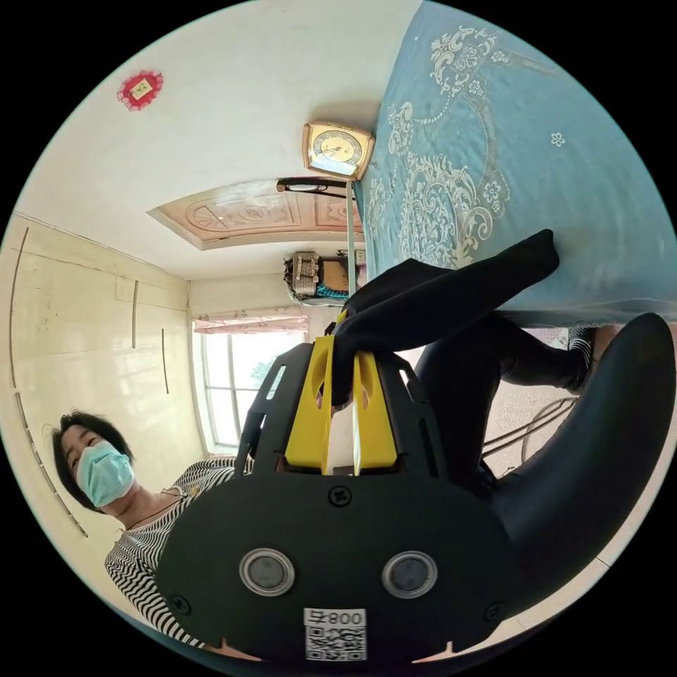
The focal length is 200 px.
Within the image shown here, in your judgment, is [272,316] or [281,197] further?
[272,316]

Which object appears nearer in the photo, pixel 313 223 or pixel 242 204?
pixel 242 204

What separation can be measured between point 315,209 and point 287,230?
40.3 cm

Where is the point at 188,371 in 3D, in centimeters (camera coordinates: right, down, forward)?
(-223.1, 37.8, 240.5)

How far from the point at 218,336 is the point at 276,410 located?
302.4 cm

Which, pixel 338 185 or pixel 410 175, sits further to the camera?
pixel 338 185

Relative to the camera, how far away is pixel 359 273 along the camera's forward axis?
5.803 ft

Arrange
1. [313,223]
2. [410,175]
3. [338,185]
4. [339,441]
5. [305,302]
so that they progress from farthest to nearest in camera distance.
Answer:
[339,441], [305,302], [313,223], [338,185], [410,175]

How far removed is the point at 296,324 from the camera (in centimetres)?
235.3

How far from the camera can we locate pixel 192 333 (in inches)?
93.34

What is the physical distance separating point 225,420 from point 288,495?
340.5 centimetres

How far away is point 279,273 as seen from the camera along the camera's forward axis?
2315 millimetres

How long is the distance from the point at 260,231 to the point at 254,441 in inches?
72.13

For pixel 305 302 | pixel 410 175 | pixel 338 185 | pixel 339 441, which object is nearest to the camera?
pixel 410 175

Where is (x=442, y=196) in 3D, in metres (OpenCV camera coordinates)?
(0.171, -0.248, 0.247)

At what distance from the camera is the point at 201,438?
249.4cm

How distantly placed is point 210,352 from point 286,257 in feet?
6.058

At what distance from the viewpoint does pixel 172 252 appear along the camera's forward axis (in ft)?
4.532

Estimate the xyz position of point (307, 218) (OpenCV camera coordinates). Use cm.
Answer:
(-24.8, -96.1, 131.5)

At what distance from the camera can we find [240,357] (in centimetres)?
258.2

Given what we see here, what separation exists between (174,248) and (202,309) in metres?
1.135

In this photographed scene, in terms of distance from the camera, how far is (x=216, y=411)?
267.9 cm

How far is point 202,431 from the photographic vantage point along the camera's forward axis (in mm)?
2484
